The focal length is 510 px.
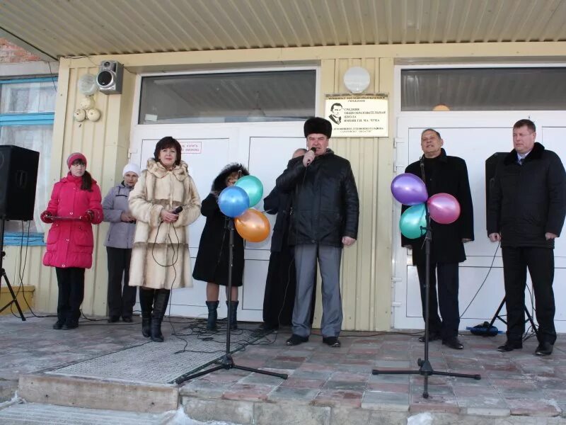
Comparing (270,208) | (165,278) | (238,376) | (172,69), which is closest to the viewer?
(238,376)

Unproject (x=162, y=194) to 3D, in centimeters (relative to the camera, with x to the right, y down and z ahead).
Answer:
(-105, -16, 443)

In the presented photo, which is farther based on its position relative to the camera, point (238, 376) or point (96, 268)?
point (96, 268)

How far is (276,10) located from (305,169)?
5.70 ft

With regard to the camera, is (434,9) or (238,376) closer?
(238,376)

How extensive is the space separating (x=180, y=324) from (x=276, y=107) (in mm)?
2686

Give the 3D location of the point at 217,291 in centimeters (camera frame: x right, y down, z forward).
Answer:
(-66, 79, 515)

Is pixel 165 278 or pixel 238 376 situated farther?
pixel 165 278

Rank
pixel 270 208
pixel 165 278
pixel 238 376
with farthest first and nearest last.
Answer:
1. pixel 270 208
2. pixel 165 278
3. pixel 238 376

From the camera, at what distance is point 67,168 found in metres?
6.16

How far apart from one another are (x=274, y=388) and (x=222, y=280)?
2.16 metres

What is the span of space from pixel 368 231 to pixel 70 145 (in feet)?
12.1

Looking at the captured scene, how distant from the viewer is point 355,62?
18.5 feet

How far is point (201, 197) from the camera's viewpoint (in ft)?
19.8

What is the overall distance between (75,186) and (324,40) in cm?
303

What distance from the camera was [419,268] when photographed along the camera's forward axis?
475 centimetres

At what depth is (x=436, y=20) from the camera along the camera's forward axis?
16.4ft

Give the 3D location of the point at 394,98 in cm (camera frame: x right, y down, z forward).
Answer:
(123, -127, 567)

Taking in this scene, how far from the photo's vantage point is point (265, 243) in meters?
5.74

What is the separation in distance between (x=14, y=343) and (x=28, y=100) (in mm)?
3863

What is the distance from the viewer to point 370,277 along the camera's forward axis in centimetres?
541

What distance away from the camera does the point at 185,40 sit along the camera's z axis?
575 cm

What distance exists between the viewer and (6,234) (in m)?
6.43
